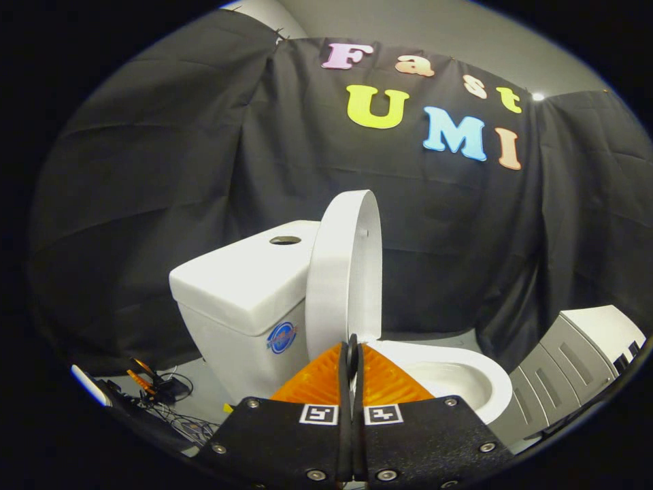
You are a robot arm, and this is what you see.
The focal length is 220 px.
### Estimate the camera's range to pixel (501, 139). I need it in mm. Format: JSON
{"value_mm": 810}

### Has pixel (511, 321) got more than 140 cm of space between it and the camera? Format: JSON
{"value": false}

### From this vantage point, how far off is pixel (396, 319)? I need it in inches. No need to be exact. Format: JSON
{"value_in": 43}

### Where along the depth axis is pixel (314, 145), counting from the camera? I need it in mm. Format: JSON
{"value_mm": 964}

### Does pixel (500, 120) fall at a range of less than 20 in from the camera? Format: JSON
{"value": false}

